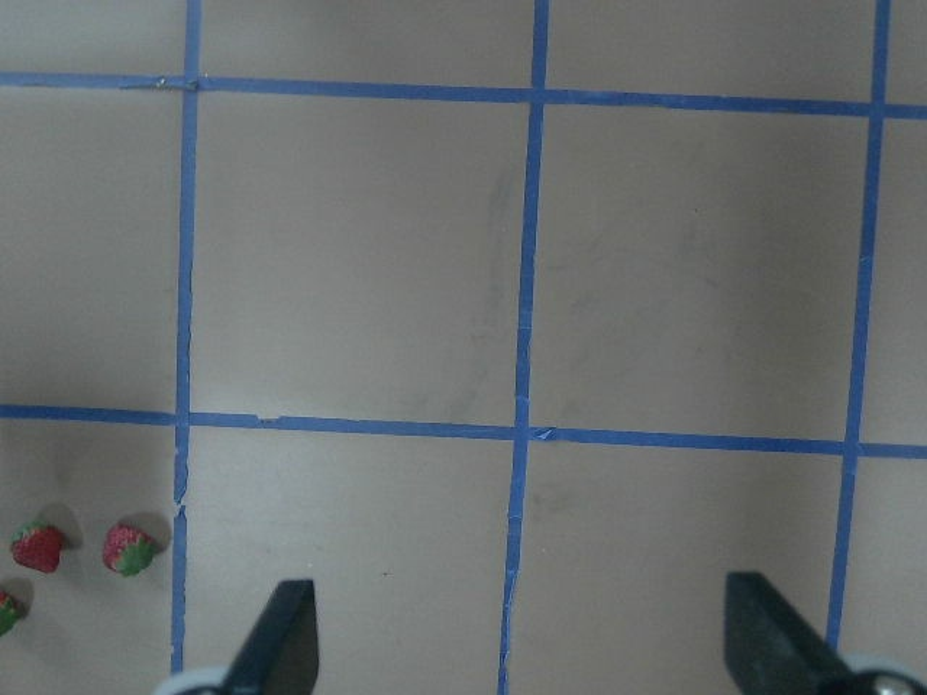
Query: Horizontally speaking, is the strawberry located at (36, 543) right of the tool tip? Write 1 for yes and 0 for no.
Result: 0
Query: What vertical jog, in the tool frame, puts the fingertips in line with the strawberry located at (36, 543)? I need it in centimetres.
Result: 10.9 centimeters down
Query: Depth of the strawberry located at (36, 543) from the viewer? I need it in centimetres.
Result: around 46.6 centimeters
